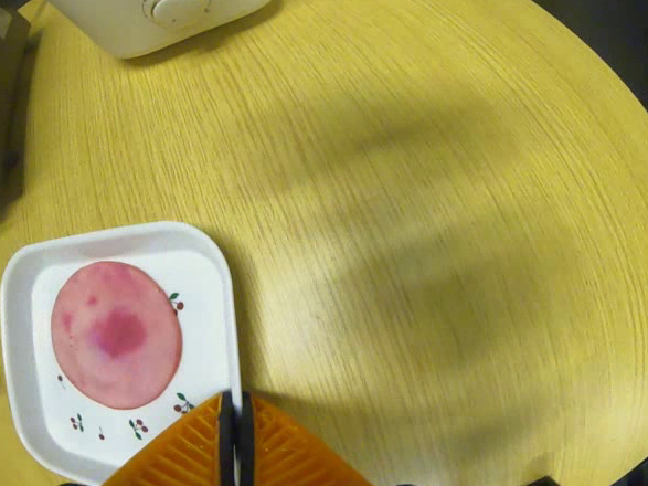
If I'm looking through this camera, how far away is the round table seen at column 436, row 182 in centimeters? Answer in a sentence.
In camera coordinates, the round table seen at column 436, row 182 has a depth of 15.1 cm.
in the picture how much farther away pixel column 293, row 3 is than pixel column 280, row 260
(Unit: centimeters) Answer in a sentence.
The distance from the camera to pixel column 293, row 3 exceeds that to pixel column 280, row 260 by 3.6 cm.
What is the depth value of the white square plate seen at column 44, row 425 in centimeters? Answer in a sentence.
The distance between the lens and the white square plate seen at column 44, row 425 is 12.9 cm.
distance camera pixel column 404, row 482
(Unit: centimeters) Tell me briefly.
Pixel column 404, row 482 is at a depth of 12.1 cm.
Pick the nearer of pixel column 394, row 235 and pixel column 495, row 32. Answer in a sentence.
Pixel column 394, row 235 and pixel column 495, row 32 differ in depth, and the closer of them is pixel column 394, row 235.
